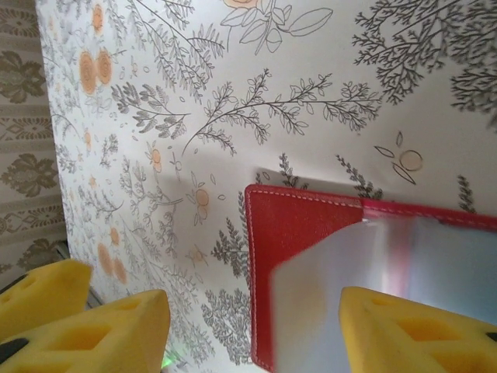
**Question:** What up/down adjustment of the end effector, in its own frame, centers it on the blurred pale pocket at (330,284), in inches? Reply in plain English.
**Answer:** The gripper's vertical error to the blurred pale pocket at (330,284), expressed in its own frame, is 1.0 inches down.

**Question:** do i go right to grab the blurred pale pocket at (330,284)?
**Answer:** yes

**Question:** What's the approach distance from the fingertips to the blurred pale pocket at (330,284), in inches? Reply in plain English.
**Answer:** To be level with the blurred pale pocket at (330,284), the gripper must still advance 1.3 inches.

